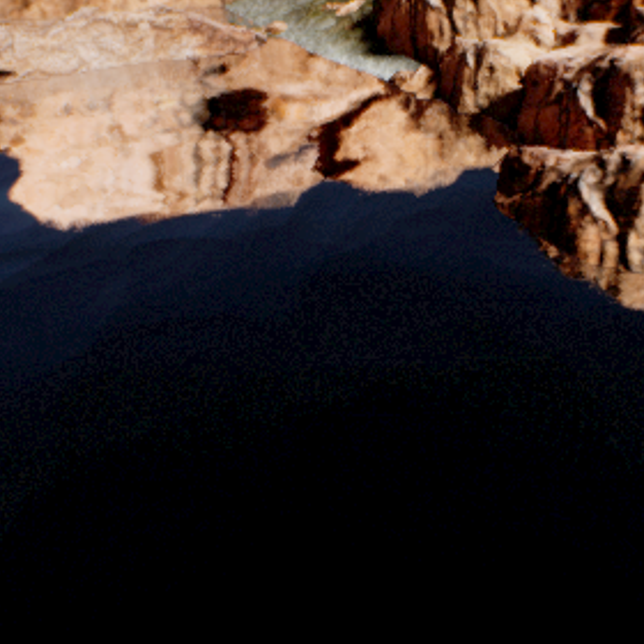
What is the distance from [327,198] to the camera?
2078 cm

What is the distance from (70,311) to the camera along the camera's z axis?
1616cm

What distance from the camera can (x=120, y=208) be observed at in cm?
2070

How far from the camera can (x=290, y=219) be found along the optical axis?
19.7 metres

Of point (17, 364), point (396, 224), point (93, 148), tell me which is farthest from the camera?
point (93, 148)

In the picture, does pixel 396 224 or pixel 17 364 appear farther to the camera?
pixel 396 224

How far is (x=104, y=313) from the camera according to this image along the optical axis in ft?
52.6

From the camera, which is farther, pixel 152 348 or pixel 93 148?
pixel 93 148

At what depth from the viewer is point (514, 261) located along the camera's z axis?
17.3 m

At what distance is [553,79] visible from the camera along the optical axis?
2283 cm

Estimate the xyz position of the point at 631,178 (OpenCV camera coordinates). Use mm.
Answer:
(7462, -3494, 17164)

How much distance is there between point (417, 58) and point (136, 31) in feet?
43.4

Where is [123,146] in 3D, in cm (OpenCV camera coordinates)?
(-661, -599, 2492)

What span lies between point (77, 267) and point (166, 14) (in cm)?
2141

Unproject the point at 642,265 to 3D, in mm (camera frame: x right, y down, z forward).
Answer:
(7459, -1346, 16602)

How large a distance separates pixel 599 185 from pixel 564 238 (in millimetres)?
1560

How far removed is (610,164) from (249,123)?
44.2ft

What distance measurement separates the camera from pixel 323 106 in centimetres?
2779

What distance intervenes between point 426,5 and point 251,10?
16514mm

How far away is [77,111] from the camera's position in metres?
28.3

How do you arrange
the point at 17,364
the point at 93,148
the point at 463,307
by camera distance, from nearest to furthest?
the point at 17,364
the point at 463,307
the point at 93,148

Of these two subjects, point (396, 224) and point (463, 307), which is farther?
point (396, 224)

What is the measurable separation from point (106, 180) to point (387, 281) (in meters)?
10.4
